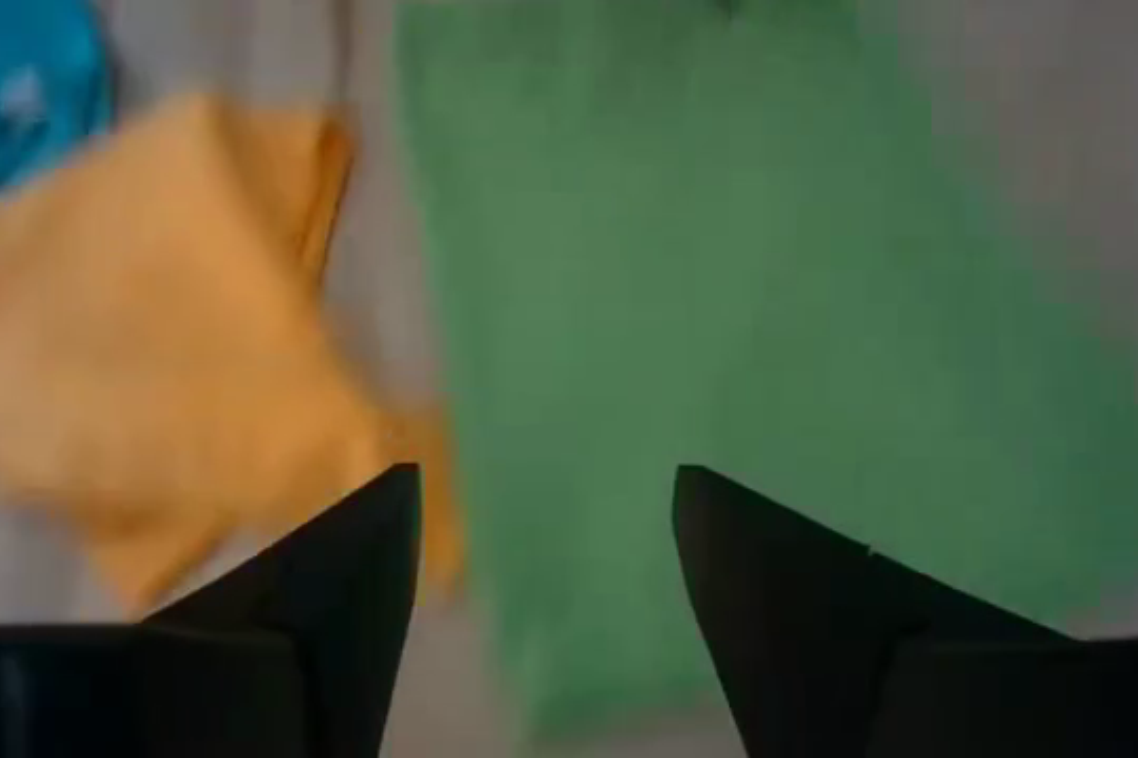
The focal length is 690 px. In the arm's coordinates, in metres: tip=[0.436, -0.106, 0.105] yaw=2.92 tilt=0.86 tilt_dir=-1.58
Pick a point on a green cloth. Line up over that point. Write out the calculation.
Green cloth: pixel (749, 297)
Where the gripper would land: (619, 607)
Offset right in the picture: about 0.050 m
Offset up in the picture: about 0.093 m
Picture right, in the arm's axes = (cos(yaw), sin(yaw)) = (cos(2.92), sin(2.92)) = (-0.976, 0.220)
Picture up, in the arm's axes = (-sin(yaw), cos(yaw)) = (-0.220, -0.976)
Move = offset right * picture right + offset up * picture up = 0.050 * (-0.976, 0.220) + 0.093 * (-0.220, -0.976) = (-0.069, -0.080) m
Goal = tip + move = (0.436, -0.106) + (-0.069, -0.080) = (0.367, -0.186) m
Length of the move = sqrt((-0.069)^2 + (-0.080)^2) = 0.106 m
Lined up already (within 0.02 m)? 0.106 >= 0.02, so no
